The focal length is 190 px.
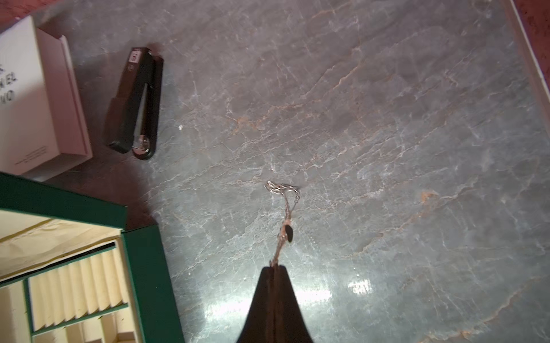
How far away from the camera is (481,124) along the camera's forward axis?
234mm

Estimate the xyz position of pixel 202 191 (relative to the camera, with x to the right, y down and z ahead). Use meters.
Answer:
(-0.100, 0.033, 0.282)

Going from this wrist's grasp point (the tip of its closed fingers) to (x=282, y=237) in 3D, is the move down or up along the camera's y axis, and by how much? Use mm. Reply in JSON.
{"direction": "down", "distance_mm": 37}

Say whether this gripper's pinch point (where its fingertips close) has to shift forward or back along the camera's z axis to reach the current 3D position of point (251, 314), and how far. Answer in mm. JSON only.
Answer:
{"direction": "back", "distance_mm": 29}

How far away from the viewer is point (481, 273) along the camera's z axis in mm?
223

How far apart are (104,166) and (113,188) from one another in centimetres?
3.9

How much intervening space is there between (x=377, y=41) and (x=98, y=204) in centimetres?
39.3

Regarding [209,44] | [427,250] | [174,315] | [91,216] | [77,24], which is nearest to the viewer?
[91,216]

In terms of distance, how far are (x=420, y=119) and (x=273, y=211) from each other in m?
0.22

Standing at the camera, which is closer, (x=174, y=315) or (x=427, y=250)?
(x=427, y=250)

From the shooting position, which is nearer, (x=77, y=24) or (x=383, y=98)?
(x=383, y=98)

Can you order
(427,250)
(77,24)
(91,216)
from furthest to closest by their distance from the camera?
(77,24), (427,250), (91,216)

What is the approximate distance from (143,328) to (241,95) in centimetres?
29.9

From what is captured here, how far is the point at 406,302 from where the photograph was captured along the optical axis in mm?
233

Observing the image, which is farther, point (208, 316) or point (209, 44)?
point (209, 44)

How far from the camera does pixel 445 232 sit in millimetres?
232

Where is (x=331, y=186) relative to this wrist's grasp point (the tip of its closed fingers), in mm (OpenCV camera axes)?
(79, -27, 160)

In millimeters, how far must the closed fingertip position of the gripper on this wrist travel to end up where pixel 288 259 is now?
175

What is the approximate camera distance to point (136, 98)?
0.874 feet

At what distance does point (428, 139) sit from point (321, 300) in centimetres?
23.4

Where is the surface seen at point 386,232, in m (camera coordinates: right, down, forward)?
(0.144, 0.076, 0.241)

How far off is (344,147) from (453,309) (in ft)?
0.71

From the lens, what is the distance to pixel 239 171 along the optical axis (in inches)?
10.86

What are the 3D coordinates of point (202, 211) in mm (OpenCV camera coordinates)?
(-99, 60, 280)

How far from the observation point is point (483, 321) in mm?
220

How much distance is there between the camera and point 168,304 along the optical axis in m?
0.26

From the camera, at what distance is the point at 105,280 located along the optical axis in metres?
0.23
